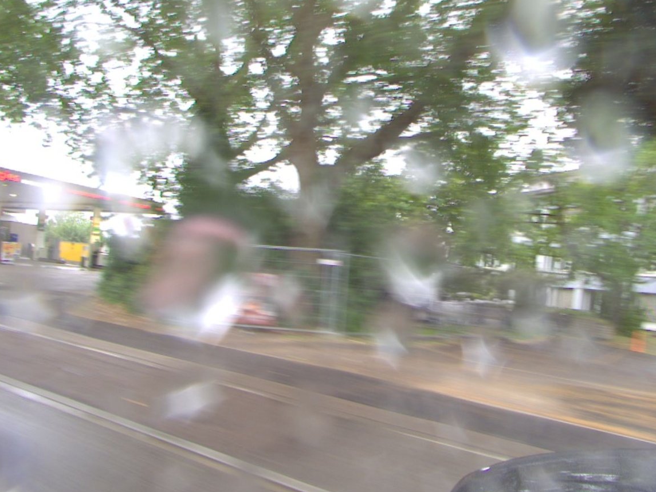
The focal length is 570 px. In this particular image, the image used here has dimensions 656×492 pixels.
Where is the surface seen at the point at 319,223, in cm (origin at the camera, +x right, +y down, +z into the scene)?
(-23, -56, 1524)

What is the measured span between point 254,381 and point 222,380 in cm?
44

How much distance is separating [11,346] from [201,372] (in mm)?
3164

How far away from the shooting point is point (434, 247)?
4330cm

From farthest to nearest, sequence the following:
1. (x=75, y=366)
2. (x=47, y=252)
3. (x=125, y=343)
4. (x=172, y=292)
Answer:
(x=47, y=252)
(x=172, y=292)
(x=125, y=343)
(x=75, y=366)

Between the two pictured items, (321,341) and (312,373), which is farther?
(321,341)

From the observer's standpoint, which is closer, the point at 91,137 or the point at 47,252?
the point at 91,137

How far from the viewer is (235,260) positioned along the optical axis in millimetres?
13490

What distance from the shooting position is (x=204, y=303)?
14119 millimetres

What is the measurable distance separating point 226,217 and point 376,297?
15.4 ft

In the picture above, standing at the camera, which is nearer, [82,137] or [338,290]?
[338,290]

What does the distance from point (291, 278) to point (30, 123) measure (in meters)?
23.6

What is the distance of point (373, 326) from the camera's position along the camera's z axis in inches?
593

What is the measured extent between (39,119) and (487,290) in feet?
137

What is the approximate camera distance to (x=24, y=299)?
15.9 meters

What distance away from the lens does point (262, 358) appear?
972 cm

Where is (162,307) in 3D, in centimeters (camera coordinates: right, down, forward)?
(-424, 152, 1463)

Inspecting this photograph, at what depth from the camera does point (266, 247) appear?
14.4 metres

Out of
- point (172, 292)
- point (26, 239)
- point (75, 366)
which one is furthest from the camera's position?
point (26, 239)

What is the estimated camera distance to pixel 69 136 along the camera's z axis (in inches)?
1226

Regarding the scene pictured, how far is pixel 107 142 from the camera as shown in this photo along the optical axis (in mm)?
32160

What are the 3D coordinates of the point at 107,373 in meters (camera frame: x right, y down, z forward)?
(-2.99, 1.67, 7.69)

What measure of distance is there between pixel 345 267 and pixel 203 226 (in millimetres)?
3826
